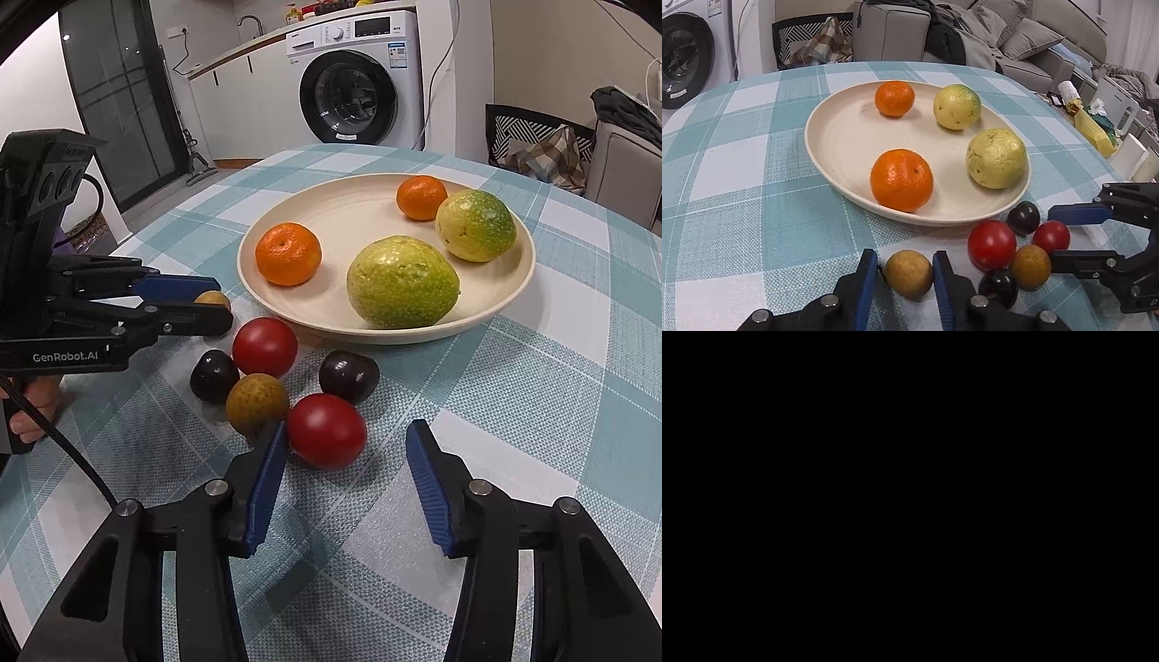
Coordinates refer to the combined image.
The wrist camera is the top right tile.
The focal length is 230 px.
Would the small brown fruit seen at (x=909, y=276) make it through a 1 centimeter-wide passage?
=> no
